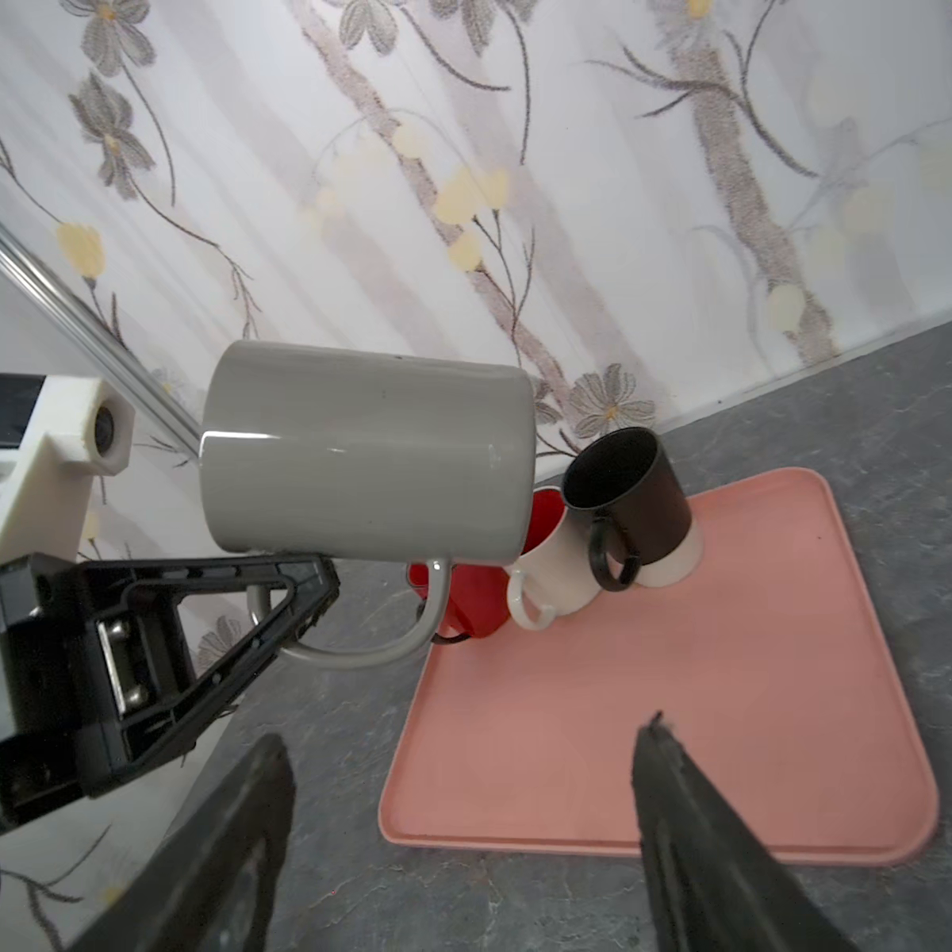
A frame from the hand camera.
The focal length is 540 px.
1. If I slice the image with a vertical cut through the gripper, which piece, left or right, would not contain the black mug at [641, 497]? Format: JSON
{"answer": "left"}
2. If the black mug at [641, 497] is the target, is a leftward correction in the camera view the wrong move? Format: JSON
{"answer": "yes"}
